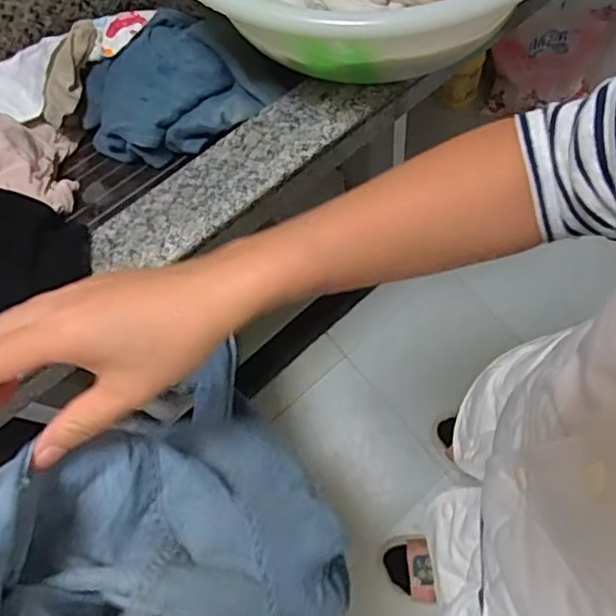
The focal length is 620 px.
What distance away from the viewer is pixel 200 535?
0.403 meters

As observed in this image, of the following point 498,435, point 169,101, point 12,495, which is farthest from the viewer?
point 169,101

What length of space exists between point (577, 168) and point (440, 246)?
84mm

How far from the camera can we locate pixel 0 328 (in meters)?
0.311

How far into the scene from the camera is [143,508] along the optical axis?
38.2 centimetres

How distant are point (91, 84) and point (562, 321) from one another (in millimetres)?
969

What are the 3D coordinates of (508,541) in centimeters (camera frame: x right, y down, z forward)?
(10.1, 11.0, 32.8)

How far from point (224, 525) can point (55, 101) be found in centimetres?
57.8

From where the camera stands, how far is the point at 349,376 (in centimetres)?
131.4

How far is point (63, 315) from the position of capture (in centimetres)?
29.9

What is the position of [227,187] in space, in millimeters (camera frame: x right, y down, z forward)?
(-77, -125, 600)

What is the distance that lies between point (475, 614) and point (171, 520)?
21.9cm

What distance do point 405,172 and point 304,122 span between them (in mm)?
308

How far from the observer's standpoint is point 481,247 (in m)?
0.348

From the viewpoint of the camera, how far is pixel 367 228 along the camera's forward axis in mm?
324

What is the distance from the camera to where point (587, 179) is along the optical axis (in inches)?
11.65

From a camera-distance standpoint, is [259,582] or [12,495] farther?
[259,582]

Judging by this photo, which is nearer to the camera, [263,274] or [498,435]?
[263,274]

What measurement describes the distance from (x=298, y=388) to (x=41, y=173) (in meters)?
0.735

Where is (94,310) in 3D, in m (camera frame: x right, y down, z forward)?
(-0.099, -0.004, 0.301)

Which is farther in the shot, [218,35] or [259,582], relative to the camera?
[218,35]

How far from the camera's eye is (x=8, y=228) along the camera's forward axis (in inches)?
22.03

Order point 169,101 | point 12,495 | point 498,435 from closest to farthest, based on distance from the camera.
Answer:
1. point 12,495
2. point 498,435
3. point 169,101
